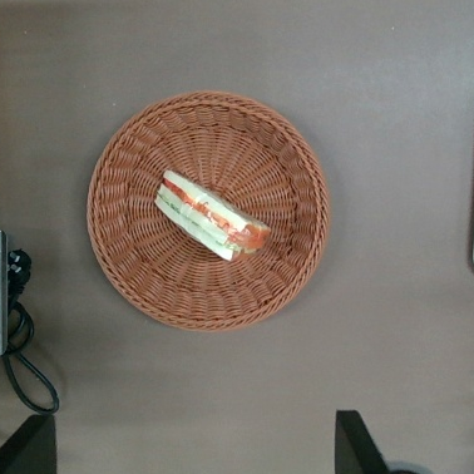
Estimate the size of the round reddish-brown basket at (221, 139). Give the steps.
True size ≈ 29.0 cm
Edge pixels: (88, 211), (329, 211)
Apparent size = 329 − 88 = 241 px
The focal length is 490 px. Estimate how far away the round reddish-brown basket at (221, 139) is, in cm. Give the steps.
Depth = focal length × true size ÷ apparent size = 490 × 29.0 ÷ 241 = 59.0 cm
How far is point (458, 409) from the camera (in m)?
0.712
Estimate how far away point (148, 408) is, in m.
0.684
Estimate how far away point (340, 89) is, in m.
0.631
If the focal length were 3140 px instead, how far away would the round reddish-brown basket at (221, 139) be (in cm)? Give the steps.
Depth = focal length × true size ÷ apparent size = 3140 × 29.0 ÷ 241 = 377.8 cm
